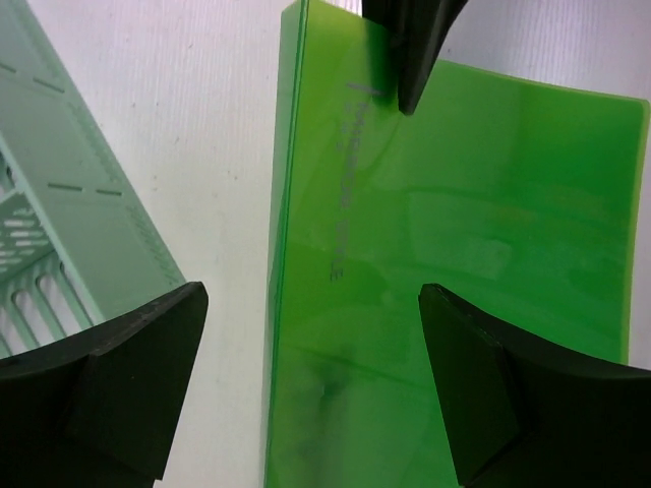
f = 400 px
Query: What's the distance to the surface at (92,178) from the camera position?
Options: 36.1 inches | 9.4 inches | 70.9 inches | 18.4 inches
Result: 9.4 inches
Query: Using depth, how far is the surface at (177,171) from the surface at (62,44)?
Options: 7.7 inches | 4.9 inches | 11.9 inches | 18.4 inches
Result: 4.9 inches
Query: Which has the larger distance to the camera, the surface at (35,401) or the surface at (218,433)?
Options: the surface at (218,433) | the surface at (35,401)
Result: the surface at (218,433)
